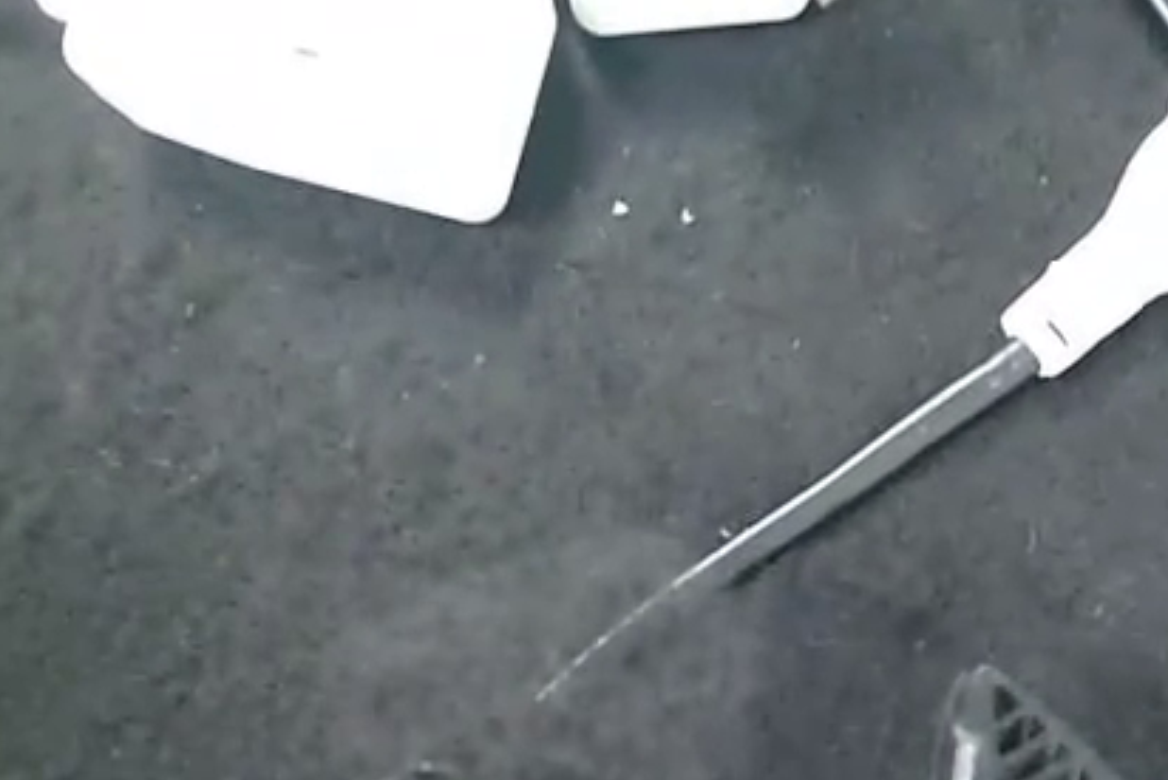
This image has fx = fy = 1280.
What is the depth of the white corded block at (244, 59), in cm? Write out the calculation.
True size ~ 5.6 cm
Endpoints: (66, 59), (548, 59)
Size in the image = 548 - 66 = 482 px
Distance from the camera = focal length * true size / size in the image = 1280 * 5.6 / 482 = 14.9 cm
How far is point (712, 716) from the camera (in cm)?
15.4
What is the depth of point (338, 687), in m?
0.155
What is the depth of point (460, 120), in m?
0.141
